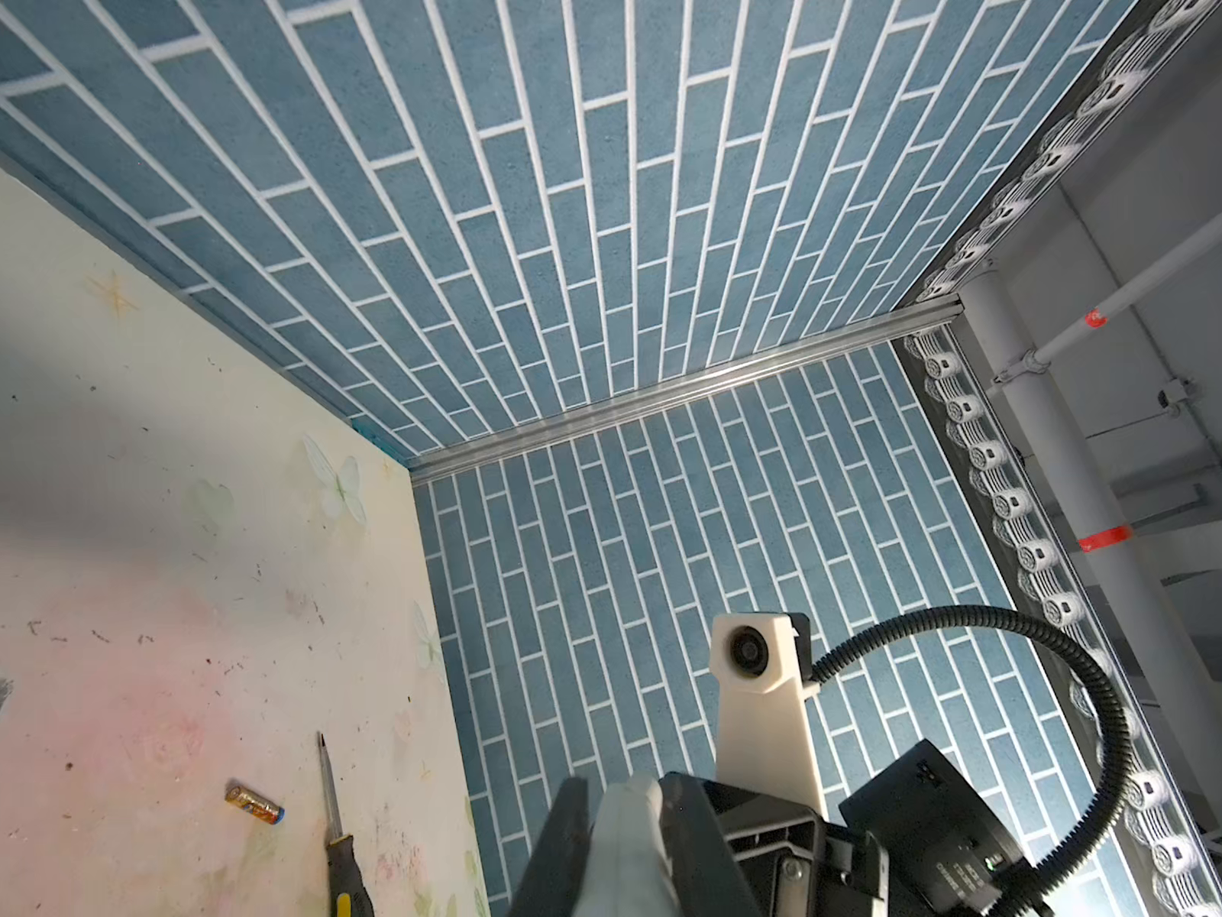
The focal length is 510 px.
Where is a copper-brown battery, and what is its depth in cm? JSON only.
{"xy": [266, 810], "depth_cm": 34.1}
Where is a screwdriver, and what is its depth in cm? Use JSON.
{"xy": [347, 883], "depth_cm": 38.5}
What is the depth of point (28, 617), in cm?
24.2
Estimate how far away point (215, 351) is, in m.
0.425
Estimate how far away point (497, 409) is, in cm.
77.9
